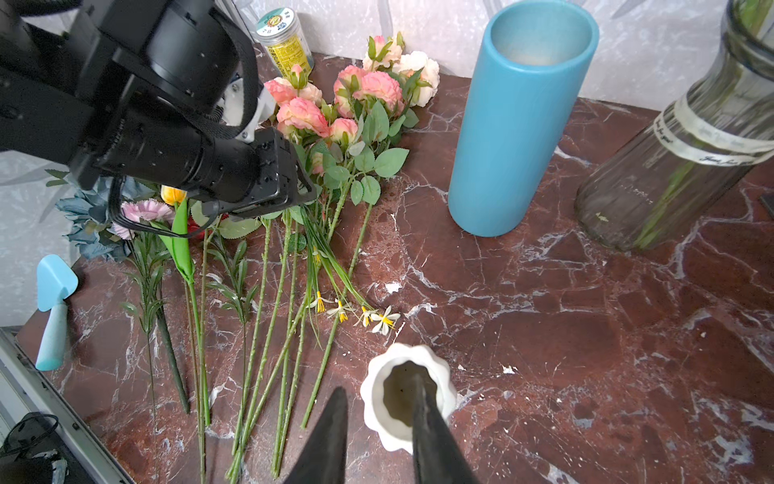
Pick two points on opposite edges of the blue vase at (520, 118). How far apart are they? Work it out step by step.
Real span ≈ 8.0 cm
Edge pixels: (467, 97), (561, 134)
Span in pixels = √((561 - 467)² + (134 - 97)²) = 101 px
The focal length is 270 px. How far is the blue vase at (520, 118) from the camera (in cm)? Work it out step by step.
Distance = focal length × real span / span in pixels = 270 × 8.0 / 101 = 21.4 cm
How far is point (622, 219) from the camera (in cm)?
28.3
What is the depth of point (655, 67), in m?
0.368
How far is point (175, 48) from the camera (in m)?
0.161
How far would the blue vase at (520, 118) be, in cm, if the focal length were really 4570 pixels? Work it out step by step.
Distance = focal length × real span / span in pixels = 4570 × 8.0 / 101 = 362.0 cm
